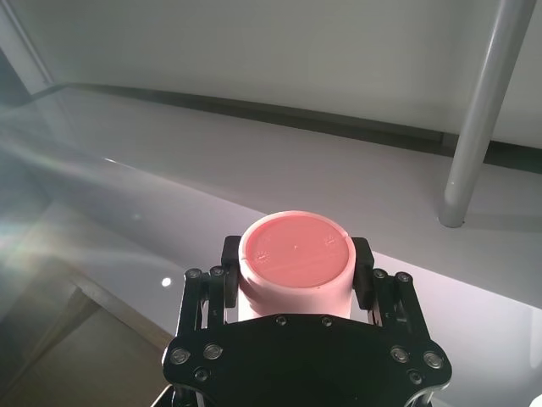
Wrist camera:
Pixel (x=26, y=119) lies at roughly 146.4 cm from the camera.
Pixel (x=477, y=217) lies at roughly 68.3 cm from the camera.
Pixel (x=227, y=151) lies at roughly 100.8 cm from the camera.
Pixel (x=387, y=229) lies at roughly 69.2 cm from the camera.
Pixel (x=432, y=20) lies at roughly 67.0 cm from the camera.
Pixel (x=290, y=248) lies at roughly 16.0 cm from the camera.
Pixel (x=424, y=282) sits 62.7 cm from the camera.
